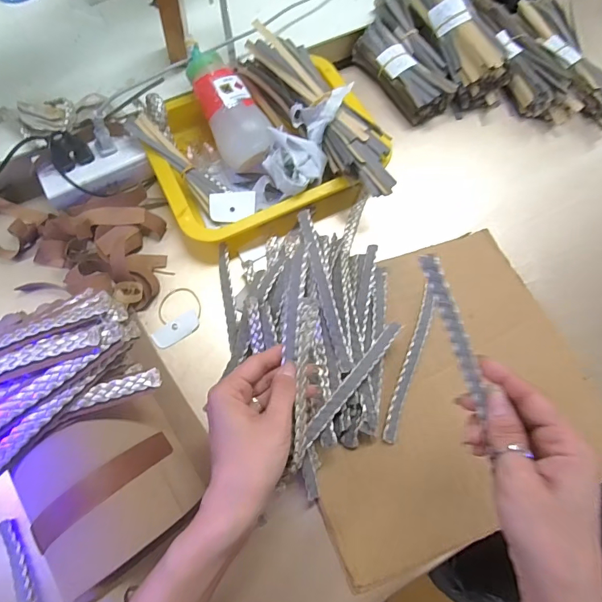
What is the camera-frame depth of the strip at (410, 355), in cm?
40.7
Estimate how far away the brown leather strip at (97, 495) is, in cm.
30.1
